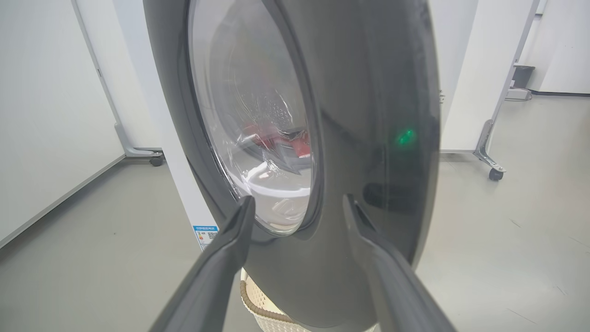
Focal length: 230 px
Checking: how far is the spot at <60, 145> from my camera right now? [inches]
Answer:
~30.9 inches
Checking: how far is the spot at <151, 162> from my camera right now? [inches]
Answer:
~45.3 inches
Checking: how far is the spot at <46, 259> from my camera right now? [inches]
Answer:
~25.4 inches
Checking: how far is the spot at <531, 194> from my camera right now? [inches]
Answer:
~34.0 inches
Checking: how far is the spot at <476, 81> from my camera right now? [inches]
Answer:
~34.6 inches
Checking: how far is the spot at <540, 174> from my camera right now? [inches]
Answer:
~38.9 inches
